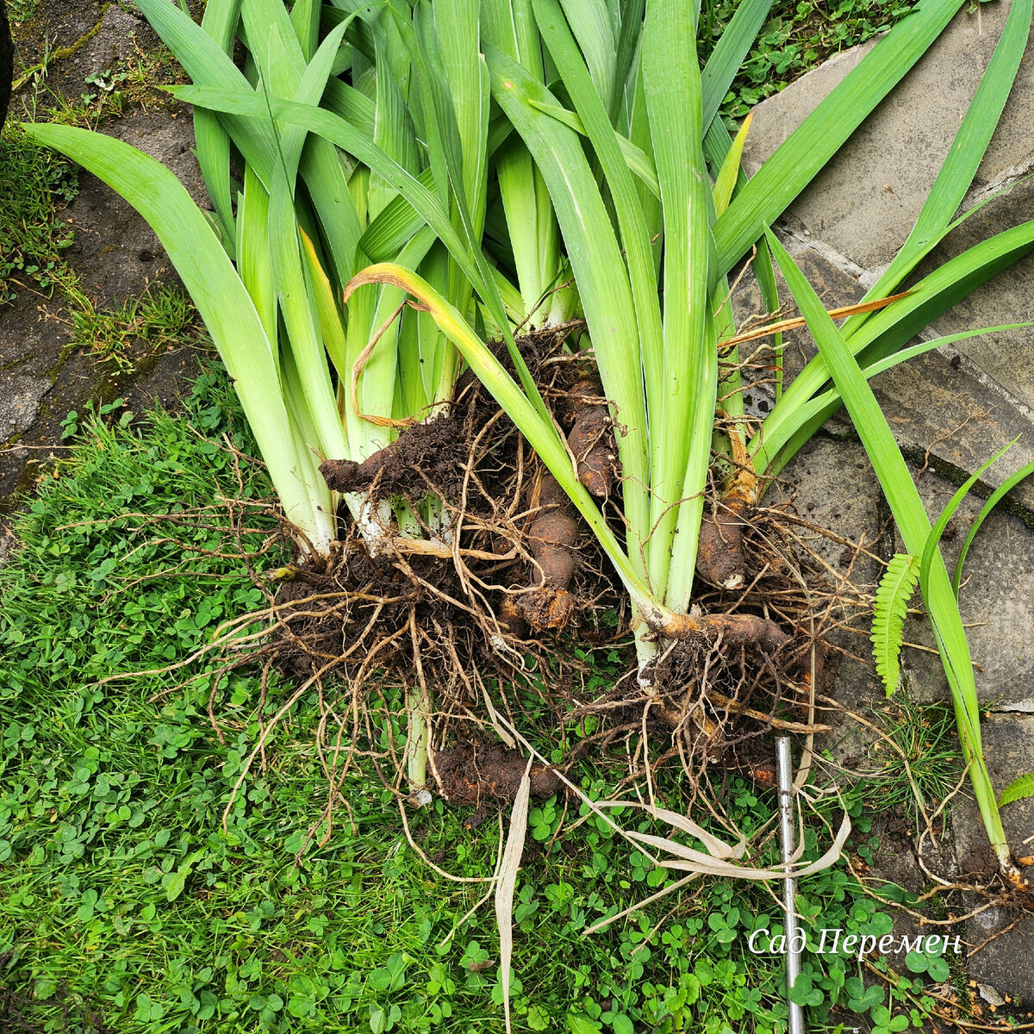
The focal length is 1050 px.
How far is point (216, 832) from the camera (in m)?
0.777
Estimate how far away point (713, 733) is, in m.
0.717
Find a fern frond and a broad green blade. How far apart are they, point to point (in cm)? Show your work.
Fern frond: at (893, 616), depth ≈ 67.5 cm
Broad green blade: at (908, 527), depth ≈ 68.9 cm
Gap across the image ≈ 5.9 cm
Depth gap = 68.9 - 67.5 = 1.4 cm
Distance = sqrt(gap across the image^2 + depth gap^2) = sqrt(5.9^2 + 1.4^2) = 6.1 cm
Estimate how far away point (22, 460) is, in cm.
88.5
